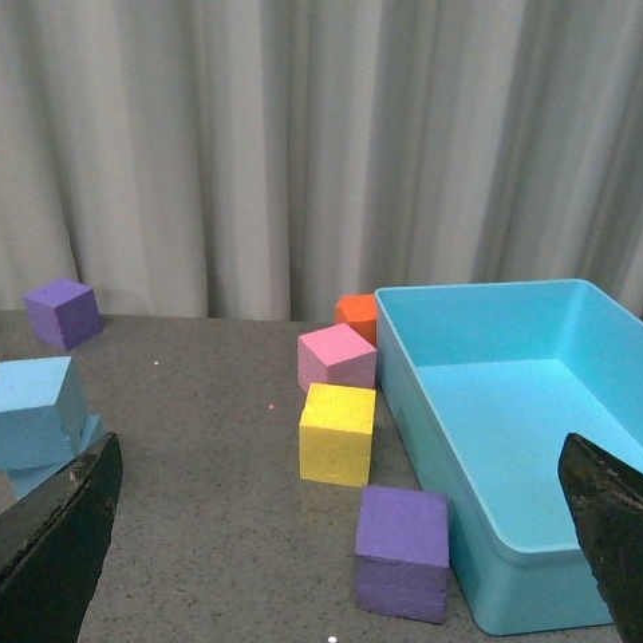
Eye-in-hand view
Input: How far does the purple cube at (402, 528) sit from the teal bin at (494, 369)? Answer in a sentence.
Output: The purple cube at (402, 528) lies at a distance from the teal bin at (494, 369) of about 0.317 m.
Input: Between the purple cube at (402, 528) and the teal bin, which is further from where the shot was taken? Answer in a sentence.
Output: For the teal bin versus the purple cube at (402, 528), the deeper object is the teal bin.
Input: I'm curious how wide the purple cube at (402, 528) is. Answer in a sentence.
Output: A gripper closing on the purple cube at (402, 528) needs an opening of about 0.058 m.
